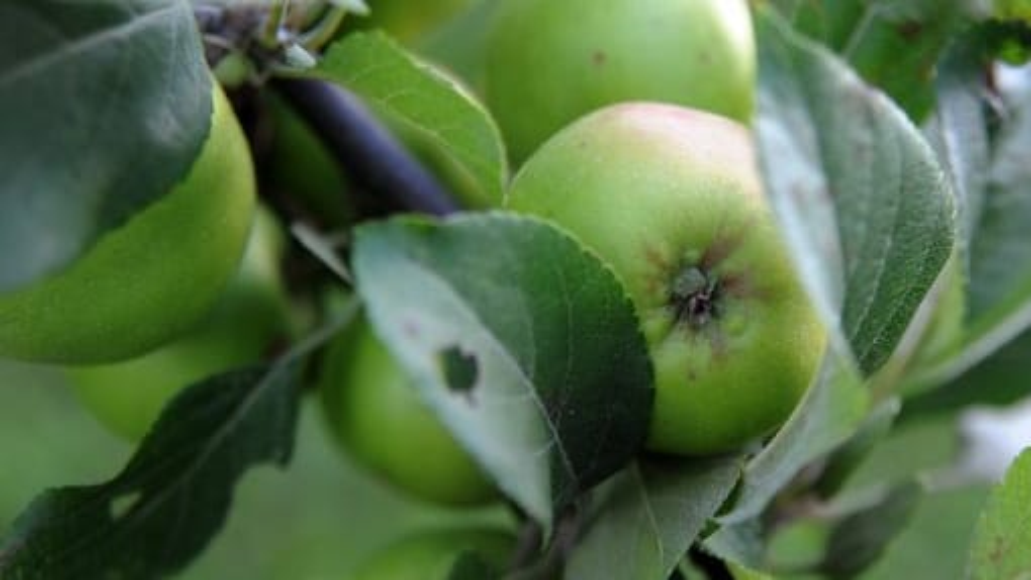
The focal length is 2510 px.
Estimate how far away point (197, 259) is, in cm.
44.5
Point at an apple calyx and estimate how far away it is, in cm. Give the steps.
Position in the image: (694, 298)
Endpoints: (694, 267), (694, 328)
Size in the image = 328 - 267 = 61 px
Physical size ≈ 1.1 cm
Depth = focal length × physical size / size in the image = 2510 × 1.1 / 61 = 45.3 cm
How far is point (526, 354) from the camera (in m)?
0.411
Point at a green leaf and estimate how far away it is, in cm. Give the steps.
Position in the image: (850, 192)
Endpoints: (765, 11), (902, 334)
Size in the image = √((902 - 765)² + (334 - 11)²) = 351 px
Physical size ≈ 5.4 cm
Depth = focal length × physical size / size in the image = 2510 × 5.4 / 351 = 38.6 cm
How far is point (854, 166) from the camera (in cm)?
38.7
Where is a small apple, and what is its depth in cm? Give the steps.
Position in the image: (688, 265)
Endpoints: (603, 112), (773, 427)
Size in the image = √((773 - 603)² + (427 - 112)²) = 358 px
Physical size ≈ 6.2 cm
Depth = focal length × physical size / size in the image = 2510 × 6.2 / 358 = 43.5 cm
